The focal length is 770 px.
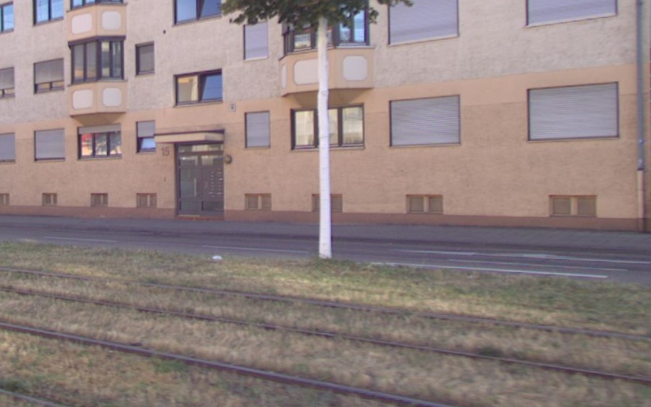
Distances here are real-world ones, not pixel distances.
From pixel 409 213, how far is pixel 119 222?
1116cm

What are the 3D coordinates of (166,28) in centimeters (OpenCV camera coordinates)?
(-546, -594, 2615)

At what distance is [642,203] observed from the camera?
19121 millimetres

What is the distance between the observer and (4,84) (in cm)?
3102

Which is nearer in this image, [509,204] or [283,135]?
[509,204]

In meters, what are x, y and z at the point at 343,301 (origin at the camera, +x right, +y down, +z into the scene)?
(0.19, 1.15, 9.71)

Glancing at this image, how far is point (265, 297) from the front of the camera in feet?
32.6

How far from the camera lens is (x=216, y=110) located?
25215 mm

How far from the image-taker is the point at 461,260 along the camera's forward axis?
1707cm

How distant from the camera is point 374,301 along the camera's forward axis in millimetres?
9779

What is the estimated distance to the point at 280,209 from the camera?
2402 cm

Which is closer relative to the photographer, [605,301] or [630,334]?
[630,334]

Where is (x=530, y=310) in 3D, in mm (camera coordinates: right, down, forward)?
(2195, 1140, 9324)

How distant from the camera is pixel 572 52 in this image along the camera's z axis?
19804 millimetres

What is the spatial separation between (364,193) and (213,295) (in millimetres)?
12797

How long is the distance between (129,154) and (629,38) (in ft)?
52.6

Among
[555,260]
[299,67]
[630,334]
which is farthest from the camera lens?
[299,67]

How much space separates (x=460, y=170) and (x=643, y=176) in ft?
13.5

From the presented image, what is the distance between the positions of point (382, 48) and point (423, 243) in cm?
566

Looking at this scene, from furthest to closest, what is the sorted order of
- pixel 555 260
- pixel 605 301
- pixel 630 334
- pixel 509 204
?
pixel 509 204 > pixel 555 260 > pixel 605 301 > pixel 630 334

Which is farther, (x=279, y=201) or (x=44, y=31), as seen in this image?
(x=44, y=31)

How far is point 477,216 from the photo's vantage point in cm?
2106

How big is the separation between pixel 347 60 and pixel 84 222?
41.1ft
